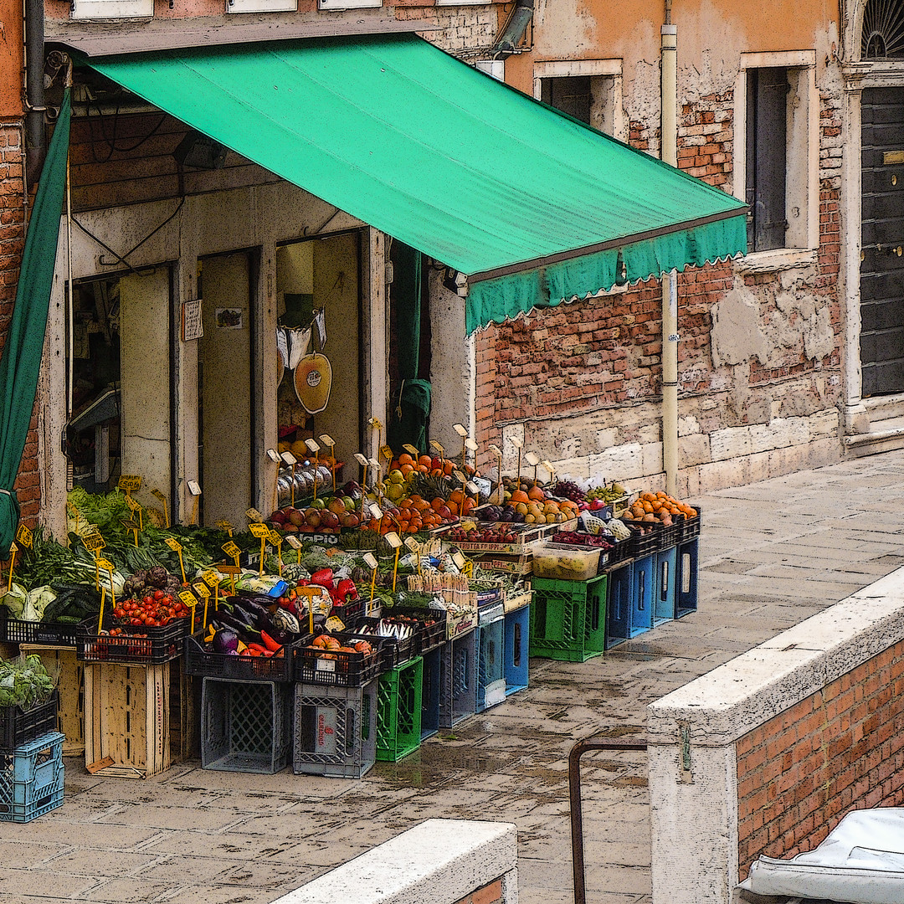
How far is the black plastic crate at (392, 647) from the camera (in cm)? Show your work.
Edge pixels: (352, 631), (417, 631)
Physical size ~ 30.4 cm
Size in pixels = 417 - 352 = 65 px
Focal length ~ 3630 px
Depth = focal length * physical size / size in pixels = 3630 * 30.4 / 65 = 1697.7 cm
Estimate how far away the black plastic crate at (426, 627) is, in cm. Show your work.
Edge pixels: (381, 616), (446, 620)
Physical size ~ 32.2 cm
Size in pixels = sqrt((446 - 381)**2 + (620 - 616)**2) = 65 px
Depth = focal length * physical size / size in pixels = 3630 * 32.2 / 65 = 1798.2 cm
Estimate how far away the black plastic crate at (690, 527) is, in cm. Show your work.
Edge pixels: (697, 506), (685, 542)
Physical size ~ 23.5 cm
Size in pixels = sqrt((697 - 685)**2 + (542 - 506)**2) = 38 px
Depth = focal length * physical size / size in pixels = 3630 * 23.5 / 38 = 2244.9 cm
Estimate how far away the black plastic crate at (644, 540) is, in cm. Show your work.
Edge pixels: (621, 542), (659, 542)
Physical size ~ 22.7 cm
Size in pixels = 659 - 621 = 38 px
Depth = focal length * physical size / size in pixels = 3630 * 22.7 / 38 = 2168.4 cm
